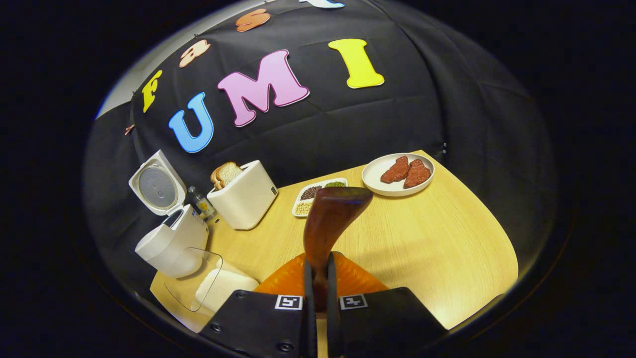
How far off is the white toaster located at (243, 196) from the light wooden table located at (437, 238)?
48.3 cm
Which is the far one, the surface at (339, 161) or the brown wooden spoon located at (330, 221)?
the surface at (339, 161)
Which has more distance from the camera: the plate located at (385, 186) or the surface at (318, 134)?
the surface at (318, 134)
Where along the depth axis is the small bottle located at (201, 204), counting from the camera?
60.7 cm
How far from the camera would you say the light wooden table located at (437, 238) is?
20.0 cm
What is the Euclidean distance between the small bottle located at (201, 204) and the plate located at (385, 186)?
76.7 cm
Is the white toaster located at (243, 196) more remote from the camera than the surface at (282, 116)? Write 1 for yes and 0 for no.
0
